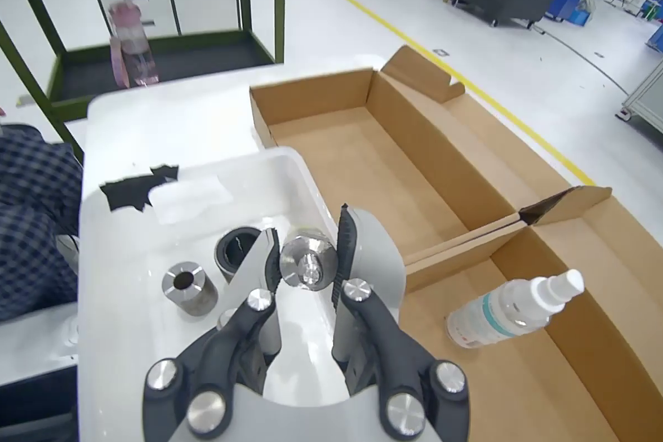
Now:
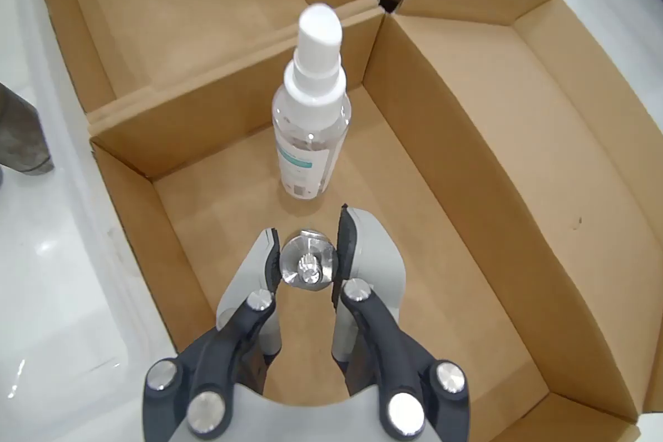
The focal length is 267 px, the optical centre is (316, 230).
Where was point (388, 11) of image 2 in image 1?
[528, 224]
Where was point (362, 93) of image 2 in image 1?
[491, 263]
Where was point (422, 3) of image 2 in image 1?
[546, 218]
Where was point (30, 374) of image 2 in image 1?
out of view
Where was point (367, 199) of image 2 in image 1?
[510, 350]
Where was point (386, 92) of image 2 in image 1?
[516, 268]
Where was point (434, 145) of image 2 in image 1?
[562, 314]
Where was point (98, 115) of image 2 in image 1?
hidden
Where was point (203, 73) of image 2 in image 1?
[424, 259]
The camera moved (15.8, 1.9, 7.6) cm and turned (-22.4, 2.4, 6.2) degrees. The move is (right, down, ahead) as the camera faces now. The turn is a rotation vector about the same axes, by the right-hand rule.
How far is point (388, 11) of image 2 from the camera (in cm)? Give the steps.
Same point in image 1: (528, 224)
Lens distortion: too large to triangulate
Depth by eye ≈ 18.6 cm
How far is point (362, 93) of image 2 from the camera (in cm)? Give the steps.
Same point in image 1: (491, 263)
Lens distortion: too large to triangulate
Depth by eye ≈ 24.0 cm
